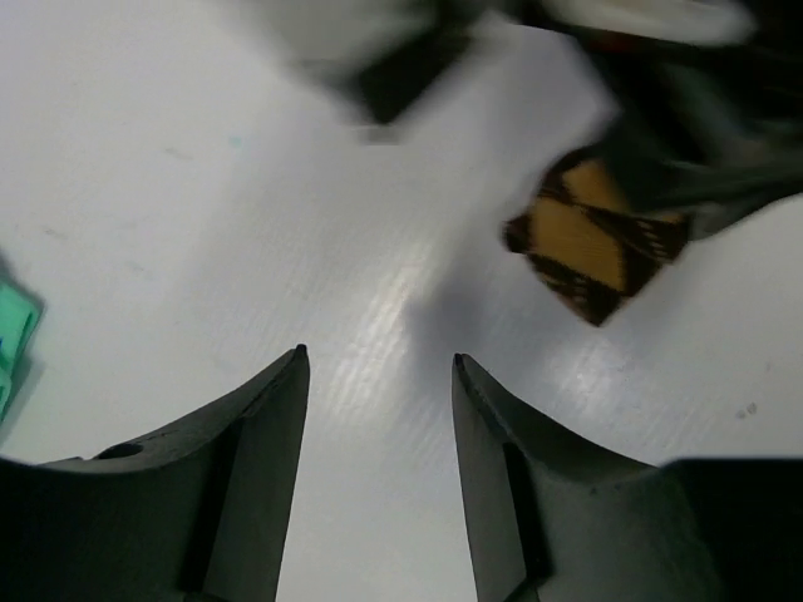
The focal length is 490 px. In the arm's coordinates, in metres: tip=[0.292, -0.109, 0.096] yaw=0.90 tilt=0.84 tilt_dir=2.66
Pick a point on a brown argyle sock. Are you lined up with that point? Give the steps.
Brown argyle sock: pixel (595, 253)
Spot straight below the gripper: (427, 329)
Gap right in the image: about 0.068 m
Gap up in the image: about 0.035 m
Image right, in the arm's axes = (cos(yaw), sin(yaw)) = (cos(0.90), sin(0.90)) = (0.622, 0.783)
Image up, in the arm's axes = (-sin(yaw), cos(yaw)) = (-0.783, 0.622)
Move = gap right * image right + gap up * image up = 0.068 * (0.622, 0.783) + 0.035 * (-0.783, 0.622) = (0.015, 0.075) m
Goal = tip + move = (0.292, -0.109) + (0.015, 0.075) = (0.307, -0.034) m
Length of the move = sqrt(0.015^2 + 0.075^2) = 0.076 m
Lined up (within 0.02 m)? 0.076 >= 0.02, so no
